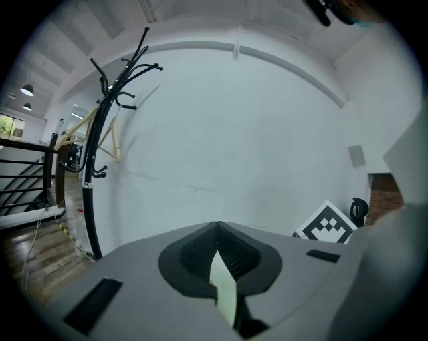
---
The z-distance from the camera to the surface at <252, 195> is 48.1 cm.
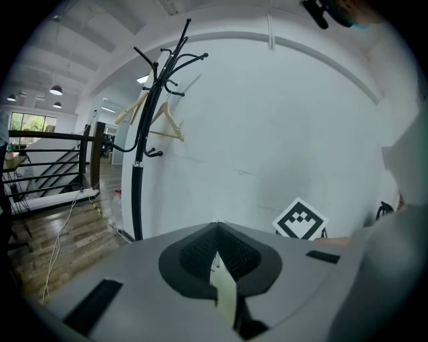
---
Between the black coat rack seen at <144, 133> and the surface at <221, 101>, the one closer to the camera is the black coat rack seen at <144, 133>.
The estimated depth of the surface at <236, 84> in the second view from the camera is 48.8 cm.
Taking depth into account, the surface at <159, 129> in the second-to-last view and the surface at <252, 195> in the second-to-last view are 60.6 cm apart.
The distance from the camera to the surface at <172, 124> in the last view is 34.0 cm.
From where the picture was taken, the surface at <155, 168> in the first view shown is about 47.7 cm away.
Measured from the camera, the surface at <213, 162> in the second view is 54.3 cm away.
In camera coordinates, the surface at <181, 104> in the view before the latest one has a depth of 49.4 cm.
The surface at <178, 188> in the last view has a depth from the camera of 60.2 cm.
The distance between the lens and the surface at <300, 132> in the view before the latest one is 50.5 cm.
